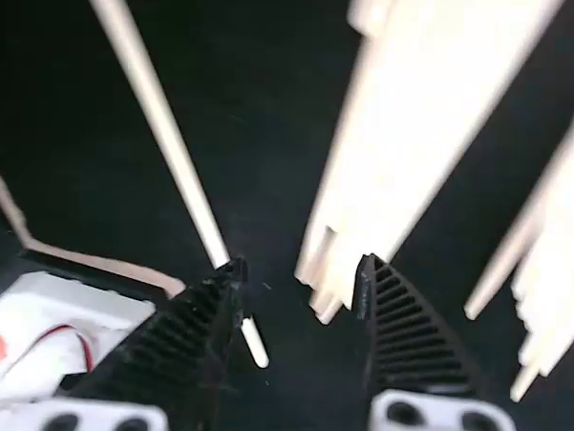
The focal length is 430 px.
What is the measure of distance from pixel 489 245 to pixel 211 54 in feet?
0.414

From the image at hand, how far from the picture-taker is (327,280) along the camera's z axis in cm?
18.1

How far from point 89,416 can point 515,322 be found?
17.9 cm

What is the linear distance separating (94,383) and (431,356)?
0.069 metres

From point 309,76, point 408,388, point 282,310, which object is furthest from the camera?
point 282,310

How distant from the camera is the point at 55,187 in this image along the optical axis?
16.2 centimetres

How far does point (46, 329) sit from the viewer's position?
177 millimetres

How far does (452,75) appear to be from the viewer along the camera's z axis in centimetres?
14.4

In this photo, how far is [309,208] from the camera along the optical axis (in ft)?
0.544

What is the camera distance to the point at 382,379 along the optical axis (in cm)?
8.7

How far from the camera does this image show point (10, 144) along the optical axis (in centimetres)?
15.4

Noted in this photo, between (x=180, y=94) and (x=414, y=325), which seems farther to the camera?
(x=180, y=94)

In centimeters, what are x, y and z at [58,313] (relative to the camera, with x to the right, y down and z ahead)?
(-9.6, 4.1, 18.1)

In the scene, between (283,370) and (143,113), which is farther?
(283,370)

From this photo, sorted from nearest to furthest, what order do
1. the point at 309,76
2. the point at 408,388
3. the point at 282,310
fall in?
1. the point at 408,388
2. the point at 309,76
3. the point at 282,310

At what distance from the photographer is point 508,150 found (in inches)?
6.14

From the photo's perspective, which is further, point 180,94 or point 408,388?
point 180,94

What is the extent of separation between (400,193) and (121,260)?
0.374ft

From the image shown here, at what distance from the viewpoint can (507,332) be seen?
0.640ft

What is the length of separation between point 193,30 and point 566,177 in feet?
0.460

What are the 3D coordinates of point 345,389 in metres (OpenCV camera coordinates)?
(0.029, 0.087, 0.219)

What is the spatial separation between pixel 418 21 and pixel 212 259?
113mm

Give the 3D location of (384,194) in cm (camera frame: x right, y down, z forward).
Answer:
(3.6, -0.8, 16.3)
